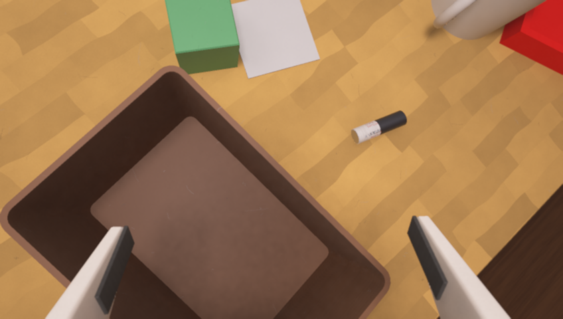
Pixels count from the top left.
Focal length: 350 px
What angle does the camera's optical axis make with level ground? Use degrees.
79°
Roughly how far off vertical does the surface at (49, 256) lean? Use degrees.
1°
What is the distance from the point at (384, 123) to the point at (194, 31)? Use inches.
7 inches
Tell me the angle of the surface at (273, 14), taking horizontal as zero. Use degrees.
0°
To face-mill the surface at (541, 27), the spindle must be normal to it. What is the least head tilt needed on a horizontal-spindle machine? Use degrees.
90°
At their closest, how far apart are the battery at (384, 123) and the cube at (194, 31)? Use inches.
5 inches
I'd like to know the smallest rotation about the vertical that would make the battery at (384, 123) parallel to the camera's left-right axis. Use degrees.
22°
